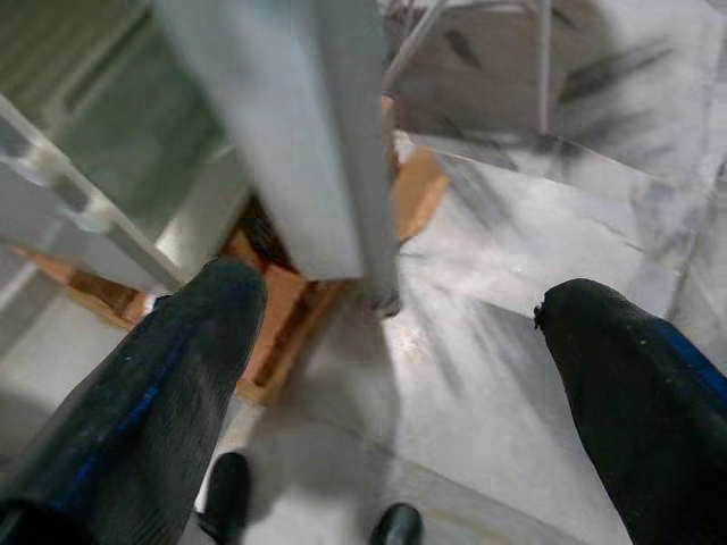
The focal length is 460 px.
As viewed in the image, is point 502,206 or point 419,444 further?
point 502,206

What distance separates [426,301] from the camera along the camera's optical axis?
82.6cm

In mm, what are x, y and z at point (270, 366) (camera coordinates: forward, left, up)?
(752, 150, -159)

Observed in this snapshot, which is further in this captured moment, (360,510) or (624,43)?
(624,43)

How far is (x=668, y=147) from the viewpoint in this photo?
92.4cm

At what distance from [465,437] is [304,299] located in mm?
343

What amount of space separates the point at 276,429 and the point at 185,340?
0.74m

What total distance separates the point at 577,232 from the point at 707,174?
0.961ft

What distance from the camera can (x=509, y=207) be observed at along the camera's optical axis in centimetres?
89.5

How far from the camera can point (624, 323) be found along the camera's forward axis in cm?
7.7

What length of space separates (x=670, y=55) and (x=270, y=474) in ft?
3.96

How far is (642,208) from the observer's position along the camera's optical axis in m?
0.87

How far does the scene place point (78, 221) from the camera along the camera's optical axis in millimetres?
442

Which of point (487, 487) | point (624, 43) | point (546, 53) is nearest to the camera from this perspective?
point (487, 487)

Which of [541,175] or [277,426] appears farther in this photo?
[541,175]

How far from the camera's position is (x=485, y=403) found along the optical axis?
0.74m

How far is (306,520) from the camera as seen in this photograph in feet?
2.26

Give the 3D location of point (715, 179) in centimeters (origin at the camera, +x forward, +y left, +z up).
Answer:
(88.5, -67.9, 17.1)

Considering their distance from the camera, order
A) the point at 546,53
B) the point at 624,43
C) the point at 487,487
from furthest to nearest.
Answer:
the point at 624,43 > the point at 546,53 > the point at 487,487

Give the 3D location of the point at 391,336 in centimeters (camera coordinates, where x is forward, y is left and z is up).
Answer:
(80.3, -4.9, -11.9)

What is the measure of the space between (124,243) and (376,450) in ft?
1.60

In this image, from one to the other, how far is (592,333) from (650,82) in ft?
3.84

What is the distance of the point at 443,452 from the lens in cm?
71.4
